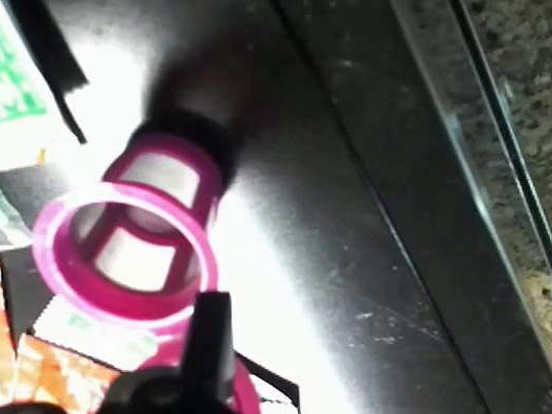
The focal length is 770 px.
[request] Depth order question: does point column 75, row 193 come after point column 529, row 382 going away from the camera?
[reply] nope
[request] How far does point column 38, row 368 lie from the point of view of this shot?
[reply] 0.311 m
[request] What depth would a depth sensor at the camera report for point column 200, row 329?
[reply] 0.136 m
[request] Let me know the depth of point column 305, row 357.
[reply] 0.285 m
[request] Measure the straight-line distance from point column 332, row 175 to point column 200, row 329.
[reply] 0.112 m
[request] Quick one: depth of point column 332, row 175?
[reply] 0.240 m
[request] Work out how far point column 69, row 94 is from the camera's viewpoint.
[reply] 0.241 m
